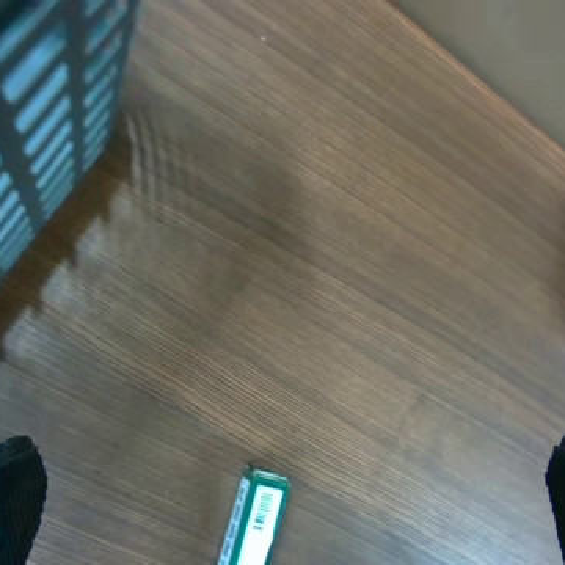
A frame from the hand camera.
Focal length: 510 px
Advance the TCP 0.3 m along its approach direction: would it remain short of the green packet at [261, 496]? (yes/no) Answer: No.
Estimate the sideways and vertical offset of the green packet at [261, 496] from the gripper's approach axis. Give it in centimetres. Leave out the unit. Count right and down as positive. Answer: (-2.3, 18.9)
